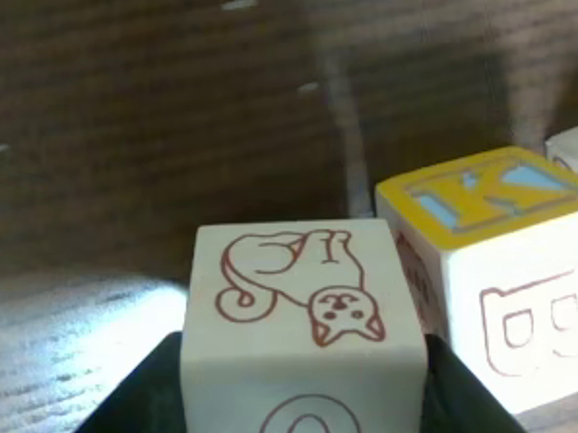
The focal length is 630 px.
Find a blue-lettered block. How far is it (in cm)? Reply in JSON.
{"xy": [513, 280], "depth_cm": 8.9}
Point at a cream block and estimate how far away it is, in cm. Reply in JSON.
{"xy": [305, 356], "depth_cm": 7.5}
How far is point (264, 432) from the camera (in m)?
0.078
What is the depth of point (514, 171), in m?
0.104
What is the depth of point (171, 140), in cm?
10.5
